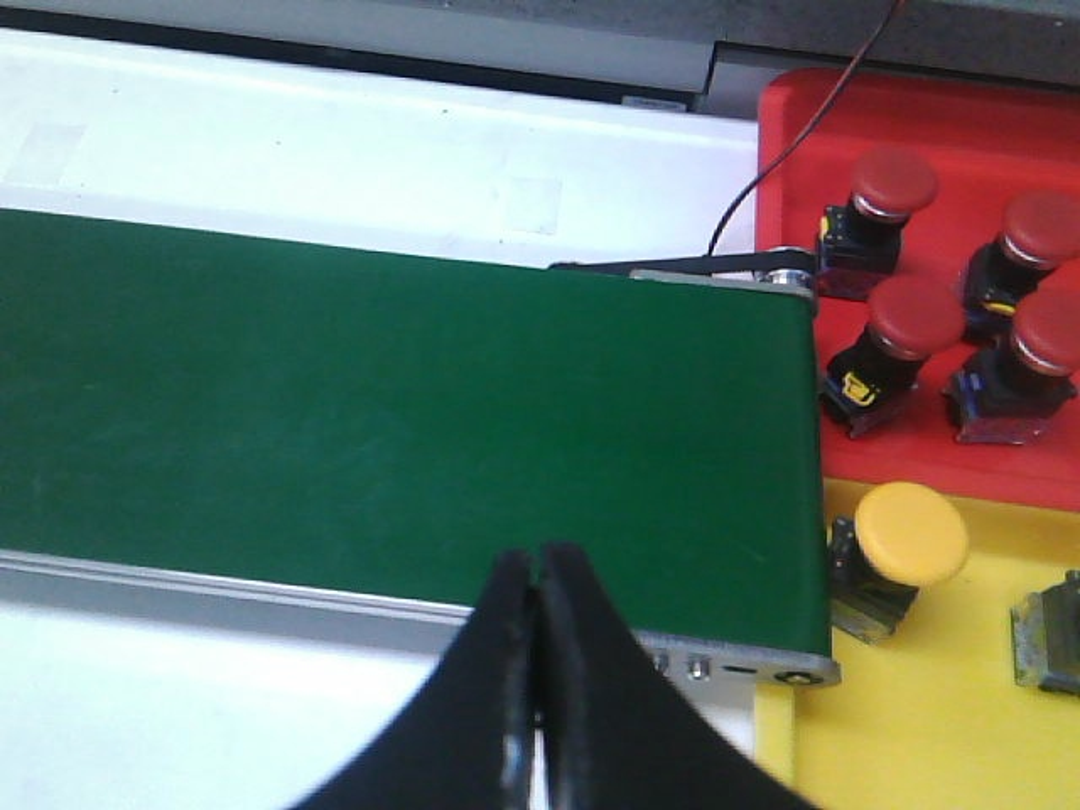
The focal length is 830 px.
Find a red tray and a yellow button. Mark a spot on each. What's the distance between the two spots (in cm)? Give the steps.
Red tray: at (996, 142), depth ≈ 47.8 cm
Yellow button: at (908, 530), depth ≈ 28.7 cm
Gap in the image plane ≈ 23.2 cm
Depth gap = 47.8 − 28.7 = 19.1 cm
Straight-line distance = √(gap in the image plane² + depth gap²) = √(23.2² + 19.1²) = 30.1 cm
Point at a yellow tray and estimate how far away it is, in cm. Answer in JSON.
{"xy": [928, 726], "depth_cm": 32.6}
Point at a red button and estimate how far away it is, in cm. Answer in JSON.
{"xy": [917, 313], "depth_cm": 33.3}
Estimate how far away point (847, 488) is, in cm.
34.5
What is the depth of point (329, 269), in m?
0.349
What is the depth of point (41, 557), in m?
0.288
